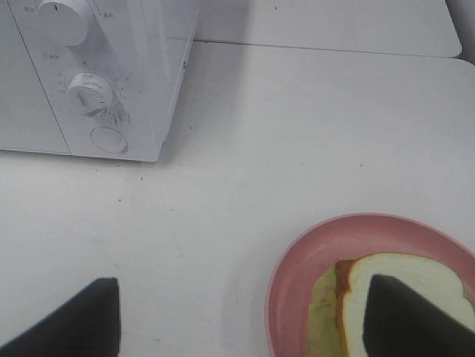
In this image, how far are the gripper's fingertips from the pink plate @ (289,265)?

27.3 cm.

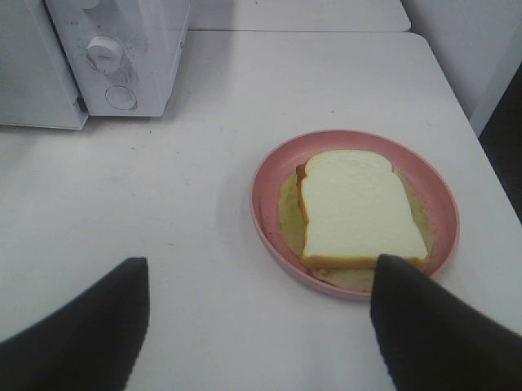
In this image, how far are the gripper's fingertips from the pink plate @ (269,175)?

33.6 cm.

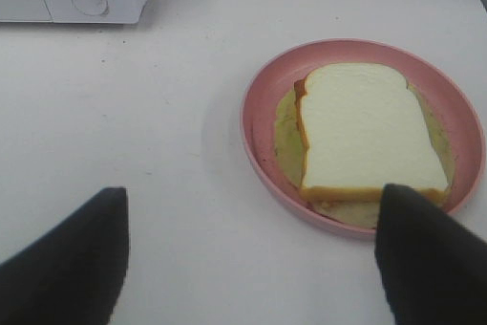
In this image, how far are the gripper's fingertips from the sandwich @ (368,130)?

27.9 cm.

